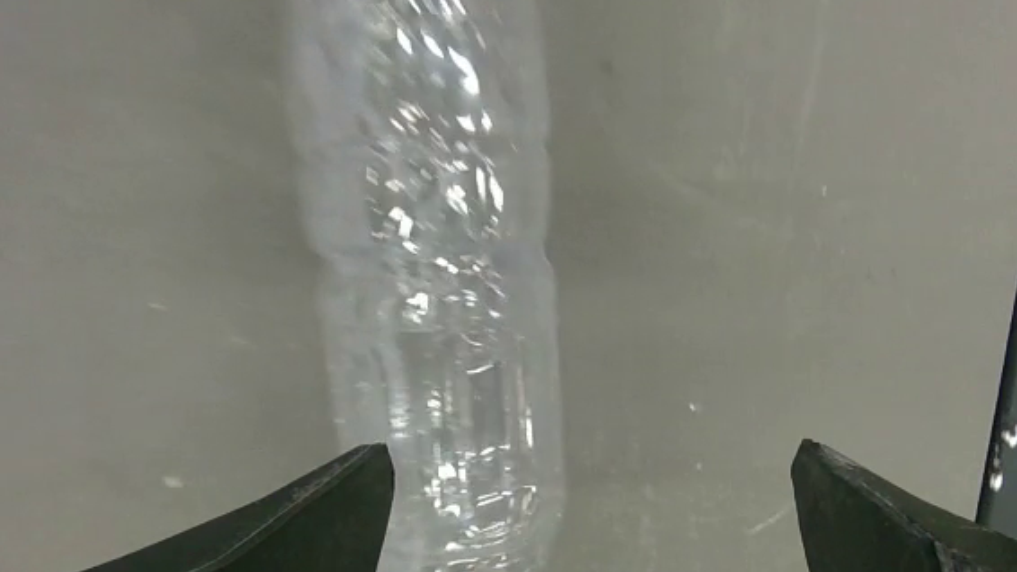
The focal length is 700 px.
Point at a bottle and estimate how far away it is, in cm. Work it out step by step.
Pixel: (417, 101)
Edge pixels: (323, 274), (548, 264)
Apparent size = sqrt((548 - 323)^2 + (274 - 264)^2) = 225 px
Actual size ≈ 7.2 cm
Distance from the camera = focal length * actual size / apparent size = 700 * 7.2 / 225 = 22.4 cm
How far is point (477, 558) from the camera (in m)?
0.25
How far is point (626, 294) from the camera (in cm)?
22.5
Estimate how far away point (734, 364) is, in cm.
23.1
